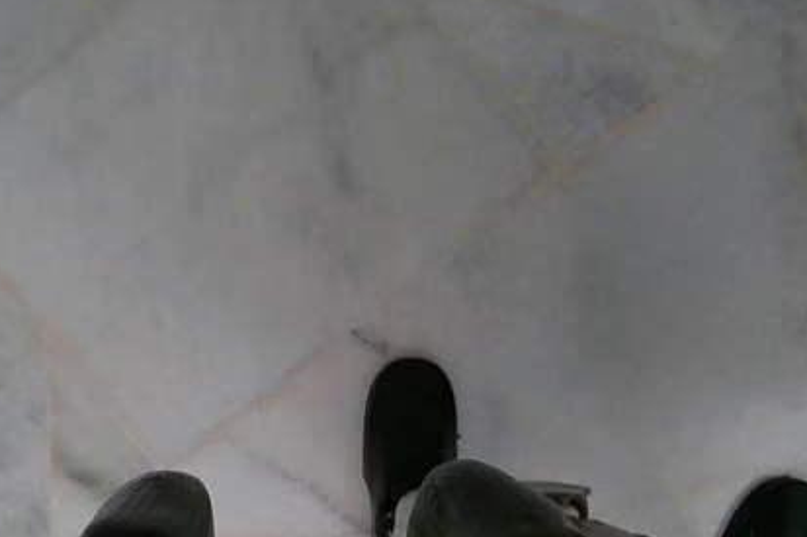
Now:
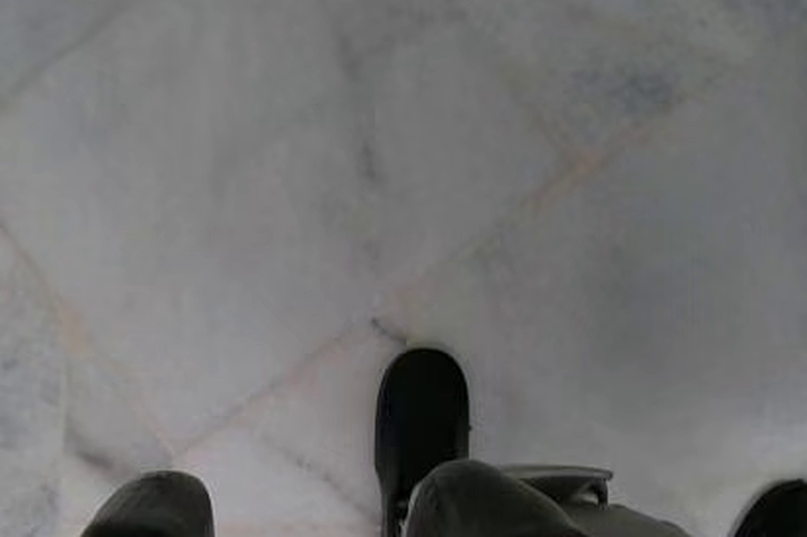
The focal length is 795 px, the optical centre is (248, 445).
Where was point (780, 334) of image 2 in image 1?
[762, 331]
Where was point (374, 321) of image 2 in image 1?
[355, 331]
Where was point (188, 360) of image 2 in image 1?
[172, 377]
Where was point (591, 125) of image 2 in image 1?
[564, 128]
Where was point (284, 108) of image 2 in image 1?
[257, 122]
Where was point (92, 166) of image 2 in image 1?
[69, 188]
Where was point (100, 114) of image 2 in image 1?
[75, 135]
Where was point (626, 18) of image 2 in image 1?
[595, 20]
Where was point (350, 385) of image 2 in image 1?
[334, 396]
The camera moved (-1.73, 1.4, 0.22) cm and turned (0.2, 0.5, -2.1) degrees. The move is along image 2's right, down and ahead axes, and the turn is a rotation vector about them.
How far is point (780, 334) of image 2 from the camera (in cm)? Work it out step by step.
Match in image 1: (762, 331)
Lens distortion: too large to triangulate
Depth by eye ≈ 60.7 cm
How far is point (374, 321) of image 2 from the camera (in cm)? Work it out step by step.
Match in image 1: (355, 331)
Lens distortion: small
With the camera's turn undone = (355, 331) rotated by (-0.2, -0.5, 2.1) degrees = (352, 338)
Disparity in x = 352 − 374 = -22 px
Pixels from centre = 352 − 248 = 104 px
Depth = (focal length × move right − pixels from centre × move ahead) ÷ disparity = (795 × (-1.73) − 104 × 0.22) ÷ (-22) = (-1375.35 − 22.88) ÷ (-22) = -1398.23 ÷ (-22) = 63.6 cm
